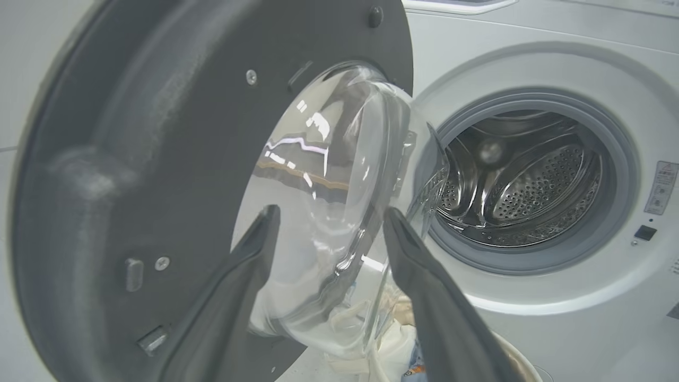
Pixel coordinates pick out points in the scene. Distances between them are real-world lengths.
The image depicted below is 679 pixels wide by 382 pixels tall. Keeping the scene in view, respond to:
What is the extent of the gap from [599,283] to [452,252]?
0.23 meters

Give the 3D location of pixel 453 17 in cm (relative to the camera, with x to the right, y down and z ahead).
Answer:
(16.5, -24.0, 36.7)

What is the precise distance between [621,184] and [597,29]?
22.0cm

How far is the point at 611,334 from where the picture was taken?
1.354 ft

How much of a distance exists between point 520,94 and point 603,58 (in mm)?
101

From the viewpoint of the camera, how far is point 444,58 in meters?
0.39

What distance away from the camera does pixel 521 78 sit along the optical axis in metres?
0.37

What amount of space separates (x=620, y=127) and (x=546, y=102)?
0.10 metres

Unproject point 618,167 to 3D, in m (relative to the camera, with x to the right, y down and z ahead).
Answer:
(0.402, -0.025, 0.355)

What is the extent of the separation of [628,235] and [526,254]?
0.473 feet

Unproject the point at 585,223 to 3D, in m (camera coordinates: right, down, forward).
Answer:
(0.400, 0.063, 0.407)

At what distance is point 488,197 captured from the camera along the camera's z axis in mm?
715

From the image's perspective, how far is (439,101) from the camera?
42.0 cm

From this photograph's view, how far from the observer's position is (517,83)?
0.37m

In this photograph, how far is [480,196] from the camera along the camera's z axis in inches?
28.62

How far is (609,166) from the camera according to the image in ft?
1.20

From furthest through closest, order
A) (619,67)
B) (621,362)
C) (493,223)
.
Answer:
(493,223)
(621,362)
(619,67)

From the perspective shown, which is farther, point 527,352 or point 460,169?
point 460,169

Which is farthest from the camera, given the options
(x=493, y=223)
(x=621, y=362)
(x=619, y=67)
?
(x=493, y=223)

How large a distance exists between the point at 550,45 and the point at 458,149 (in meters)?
0.40

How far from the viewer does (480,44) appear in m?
0.36

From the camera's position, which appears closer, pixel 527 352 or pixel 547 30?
pixel 547 30

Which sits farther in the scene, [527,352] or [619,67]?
[527,352]
